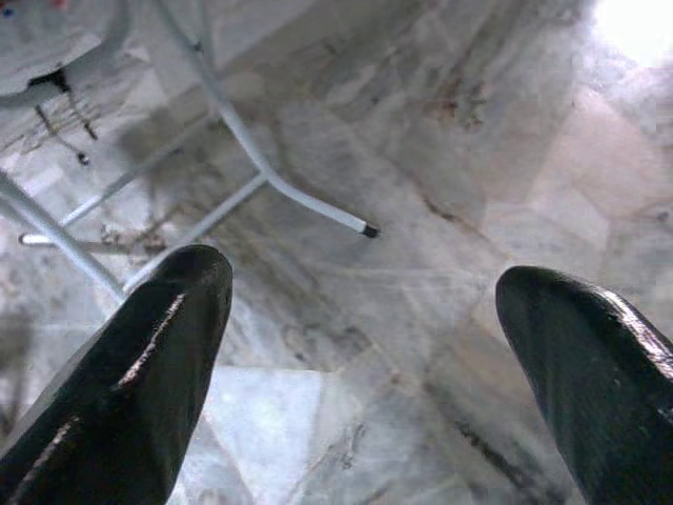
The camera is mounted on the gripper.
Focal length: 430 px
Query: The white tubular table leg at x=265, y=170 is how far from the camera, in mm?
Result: ~788 mm
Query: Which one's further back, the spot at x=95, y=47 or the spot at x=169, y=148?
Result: the spot at x=169, y=148
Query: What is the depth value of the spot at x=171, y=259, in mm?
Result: ~87 mm
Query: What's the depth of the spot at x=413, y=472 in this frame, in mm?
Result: ~670 mm
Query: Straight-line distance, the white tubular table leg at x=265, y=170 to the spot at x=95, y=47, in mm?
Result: ~321 mm
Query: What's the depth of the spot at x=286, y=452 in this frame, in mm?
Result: ~712 mm
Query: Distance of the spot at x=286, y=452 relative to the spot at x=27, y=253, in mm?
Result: ~736 mm
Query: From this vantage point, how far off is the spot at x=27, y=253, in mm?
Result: ~939 mm
